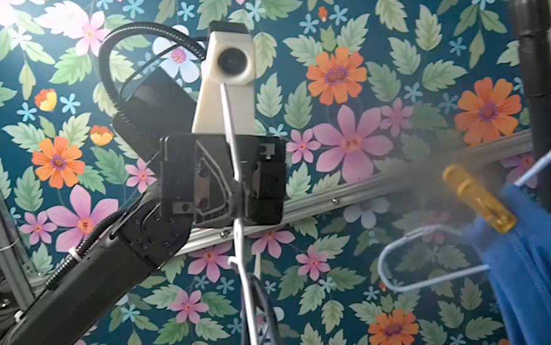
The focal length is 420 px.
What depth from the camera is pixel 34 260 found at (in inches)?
30.70

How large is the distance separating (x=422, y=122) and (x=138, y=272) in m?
0.540

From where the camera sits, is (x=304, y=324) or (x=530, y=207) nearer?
(x=530, y=207)

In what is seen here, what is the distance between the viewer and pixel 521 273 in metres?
0.265

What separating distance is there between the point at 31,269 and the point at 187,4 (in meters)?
0.538

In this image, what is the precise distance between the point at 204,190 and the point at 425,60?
53.8 cm

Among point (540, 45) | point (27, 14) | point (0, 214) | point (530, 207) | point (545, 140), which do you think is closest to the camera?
point (530, 207)

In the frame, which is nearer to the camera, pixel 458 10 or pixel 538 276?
pixel 538 276

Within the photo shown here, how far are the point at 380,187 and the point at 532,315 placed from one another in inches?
18.71

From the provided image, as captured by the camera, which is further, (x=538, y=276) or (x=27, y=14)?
(x=27, y=14)

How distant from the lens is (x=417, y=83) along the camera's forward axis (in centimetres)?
71.7

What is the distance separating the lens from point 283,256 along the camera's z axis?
31.59 inches

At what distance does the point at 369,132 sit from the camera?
2.415ft

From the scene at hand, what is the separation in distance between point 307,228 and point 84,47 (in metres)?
0.491

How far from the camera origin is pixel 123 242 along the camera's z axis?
393mm

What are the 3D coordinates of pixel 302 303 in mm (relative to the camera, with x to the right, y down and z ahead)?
(55, 242, 832)

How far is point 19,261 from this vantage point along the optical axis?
760 millimetres

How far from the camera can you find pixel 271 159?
0.349m

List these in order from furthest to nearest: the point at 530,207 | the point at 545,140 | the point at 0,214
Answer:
the point at 0,214 → the point at 545,140 → the point at 530,207

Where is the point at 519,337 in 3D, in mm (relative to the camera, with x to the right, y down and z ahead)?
(165, 104, 283)

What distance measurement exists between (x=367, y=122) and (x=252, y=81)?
0.452m

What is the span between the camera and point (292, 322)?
84.3 centimetres

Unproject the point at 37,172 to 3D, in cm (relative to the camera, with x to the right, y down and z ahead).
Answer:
(-42.3, 0.0, 73.8)
